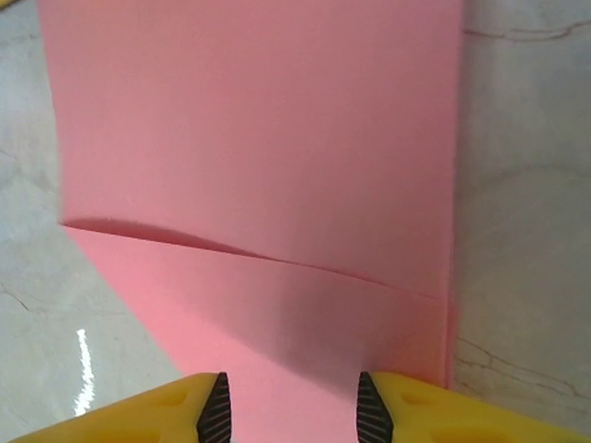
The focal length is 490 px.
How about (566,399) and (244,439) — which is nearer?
(566,399)

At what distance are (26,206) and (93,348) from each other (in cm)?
4.5

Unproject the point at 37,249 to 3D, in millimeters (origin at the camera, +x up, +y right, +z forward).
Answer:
(-8, -76, 143)

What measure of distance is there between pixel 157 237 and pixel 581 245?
8.6 cm

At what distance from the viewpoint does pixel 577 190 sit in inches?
2.80

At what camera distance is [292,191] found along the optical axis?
94 millimetres

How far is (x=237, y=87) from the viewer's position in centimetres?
9.3

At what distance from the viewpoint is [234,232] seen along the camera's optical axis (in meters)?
0.104

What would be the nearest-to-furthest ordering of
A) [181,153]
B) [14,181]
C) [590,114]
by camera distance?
[590,114] → [181,153] → [14,181]

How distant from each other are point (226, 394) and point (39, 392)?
0.366 ft

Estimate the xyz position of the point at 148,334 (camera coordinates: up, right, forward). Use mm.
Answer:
(-30, -39, 129)

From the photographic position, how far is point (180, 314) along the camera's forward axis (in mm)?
120

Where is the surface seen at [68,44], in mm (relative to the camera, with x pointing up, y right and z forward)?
(41, -53, 111)

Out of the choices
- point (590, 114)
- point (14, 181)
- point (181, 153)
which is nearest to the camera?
point (590, 114)

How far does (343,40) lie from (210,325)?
71 millimetres

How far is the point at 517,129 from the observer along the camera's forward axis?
72mm

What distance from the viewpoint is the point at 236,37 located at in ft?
0.295

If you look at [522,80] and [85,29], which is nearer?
[522,80]

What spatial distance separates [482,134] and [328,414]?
6.7cm

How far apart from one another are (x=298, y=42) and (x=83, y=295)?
0.096 meters

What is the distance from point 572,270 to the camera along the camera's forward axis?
0.075m

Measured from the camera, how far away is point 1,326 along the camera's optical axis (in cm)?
16.8

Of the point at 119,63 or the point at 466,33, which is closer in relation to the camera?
the point at 466,33
